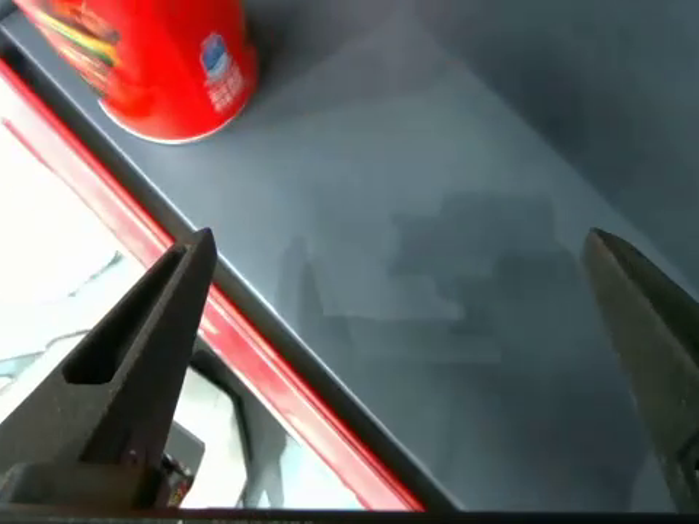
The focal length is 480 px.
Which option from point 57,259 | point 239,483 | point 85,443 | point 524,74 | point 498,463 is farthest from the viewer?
point 57,259

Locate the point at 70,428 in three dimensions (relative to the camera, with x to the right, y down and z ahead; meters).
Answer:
(-0.041, 0.025, 0.072)

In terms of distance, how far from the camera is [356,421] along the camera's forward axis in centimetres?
18.3

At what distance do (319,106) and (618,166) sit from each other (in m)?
0.135

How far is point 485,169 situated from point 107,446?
0.574 ft

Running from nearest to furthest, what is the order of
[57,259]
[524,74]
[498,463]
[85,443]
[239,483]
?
[85,443] → [498,463] → [524,74] → [239,483] → [57,259]

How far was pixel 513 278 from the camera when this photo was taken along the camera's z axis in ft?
0.644

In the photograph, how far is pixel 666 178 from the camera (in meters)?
0.211

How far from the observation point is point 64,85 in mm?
205

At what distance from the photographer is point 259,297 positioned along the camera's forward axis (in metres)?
0.188

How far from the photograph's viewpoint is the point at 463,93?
0.209 m

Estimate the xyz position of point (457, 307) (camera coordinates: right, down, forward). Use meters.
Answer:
(0.044, 0.019, 0.192)

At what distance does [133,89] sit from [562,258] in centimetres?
17.4

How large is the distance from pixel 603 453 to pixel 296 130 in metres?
0.180

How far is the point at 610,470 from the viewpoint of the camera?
0.186 m

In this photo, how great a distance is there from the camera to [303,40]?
0.679 feet

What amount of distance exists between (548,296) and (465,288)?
1.40 inches

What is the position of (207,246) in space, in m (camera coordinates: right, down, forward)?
(-0.036, -0.004, 0.123)

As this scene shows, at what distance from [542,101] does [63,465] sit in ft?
0.713

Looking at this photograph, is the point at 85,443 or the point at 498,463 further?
the point at 498,463

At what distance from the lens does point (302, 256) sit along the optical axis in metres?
0.190

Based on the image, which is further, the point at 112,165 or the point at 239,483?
the point at 239,483

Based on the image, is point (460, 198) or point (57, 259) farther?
point (57, 259)
